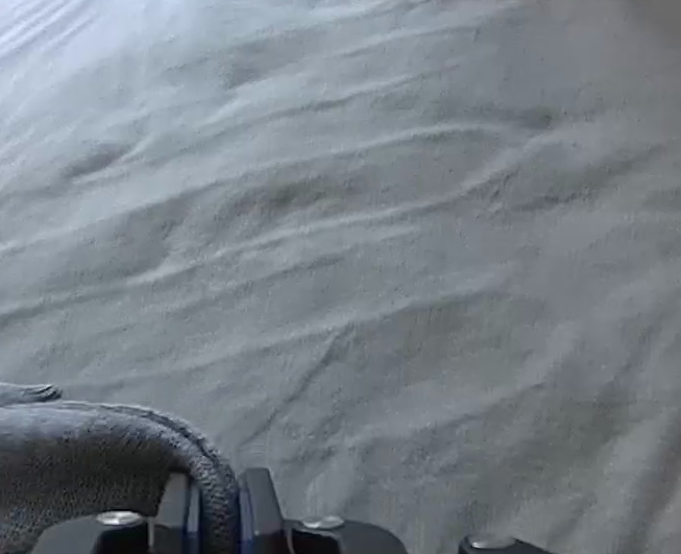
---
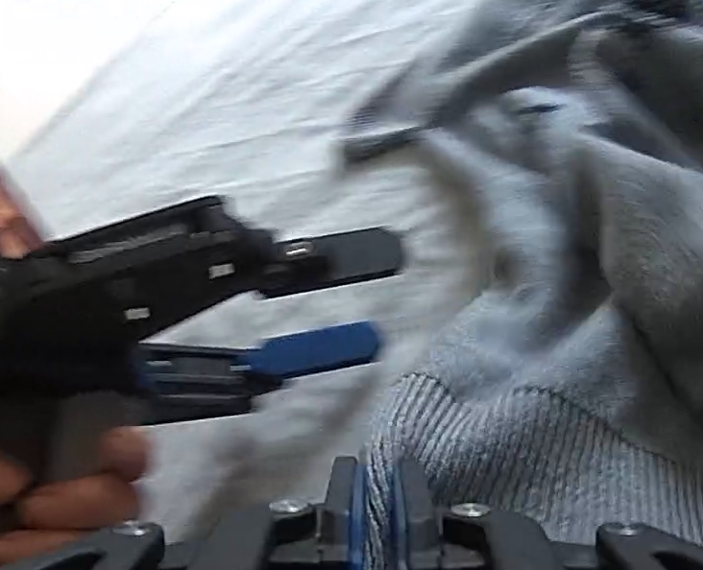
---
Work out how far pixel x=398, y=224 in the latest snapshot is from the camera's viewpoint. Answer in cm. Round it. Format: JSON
{"result_cm": 36}
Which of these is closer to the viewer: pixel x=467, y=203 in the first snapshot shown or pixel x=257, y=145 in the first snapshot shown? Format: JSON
{"result": "pixel x=467, y=203 in the first snapshot shown"}
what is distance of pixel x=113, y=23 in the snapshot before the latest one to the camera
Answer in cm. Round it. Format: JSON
{"result_cm": 64}
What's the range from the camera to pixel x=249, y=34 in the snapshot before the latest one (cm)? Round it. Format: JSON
{"result_cm": 52}
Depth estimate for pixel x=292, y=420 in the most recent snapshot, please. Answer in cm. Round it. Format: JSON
{"result_cm": 31}
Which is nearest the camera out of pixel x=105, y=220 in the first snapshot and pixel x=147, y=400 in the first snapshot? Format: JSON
{"result": "pixel x=147, y=400 in the first snapshot"}
